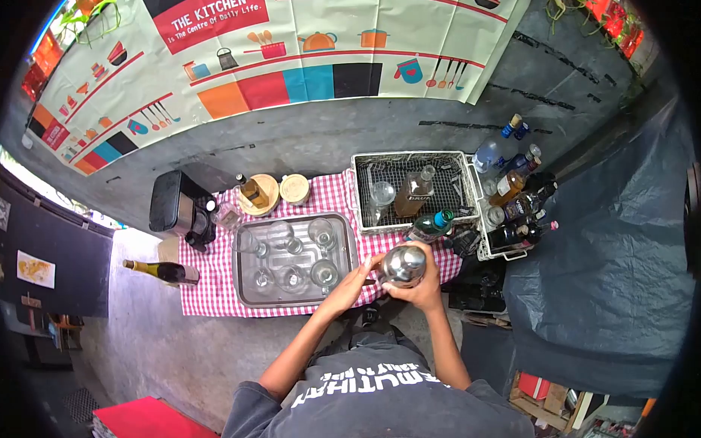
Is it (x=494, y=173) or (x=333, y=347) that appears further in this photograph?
(x=494, y=173)

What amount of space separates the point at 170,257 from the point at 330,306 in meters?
1.233

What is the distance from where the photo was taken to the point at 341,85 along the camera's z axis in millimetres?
466

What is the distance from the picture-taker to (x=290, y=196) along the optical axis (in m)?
0.747

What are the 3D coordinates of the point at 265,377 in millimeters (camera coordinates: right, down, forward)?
(-160, 301, 342)

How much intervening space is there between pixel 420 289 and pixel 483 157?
557 millimetres

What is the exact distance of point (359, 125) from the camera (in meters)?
0.621

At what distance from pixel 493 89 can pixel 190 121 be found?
82.1 centimetres

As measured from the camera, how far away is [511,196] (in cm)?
69.3

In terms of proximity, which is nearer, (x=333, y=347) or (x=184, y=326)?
(x=333, y=347)

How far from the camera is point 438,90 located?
492 mm

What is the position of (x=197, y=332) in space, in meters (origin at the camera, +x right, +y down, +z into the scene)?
(-1.080, 0.806, 1.230)

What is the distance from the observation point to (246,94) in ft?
1.576

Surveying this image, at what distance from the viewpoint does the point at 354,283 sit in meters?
0.390

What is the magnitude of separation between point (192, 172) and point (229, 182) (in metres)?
0.159

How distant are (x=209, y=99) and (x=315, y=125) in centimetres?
30.0

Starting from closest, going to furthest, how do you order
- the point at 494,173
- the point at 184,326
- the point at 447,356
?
1. the point at 447,356
2. the point at 494,173
3. the point at 184,326

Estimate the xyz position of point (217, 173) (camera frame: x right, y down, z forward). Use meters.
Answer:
(-0.483, -0.169, 0.735)

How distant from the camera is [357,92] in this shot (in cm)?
49.5

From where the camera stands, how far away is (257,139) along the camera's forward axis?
2.027ft

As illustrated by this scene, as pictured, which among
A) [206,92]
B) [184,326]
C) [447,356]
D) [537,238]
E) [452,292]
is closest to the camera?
[447,356]

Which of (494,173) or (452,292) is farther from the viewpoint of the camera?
(452,292)

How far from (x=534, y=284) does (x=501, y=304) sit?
0.204 metres
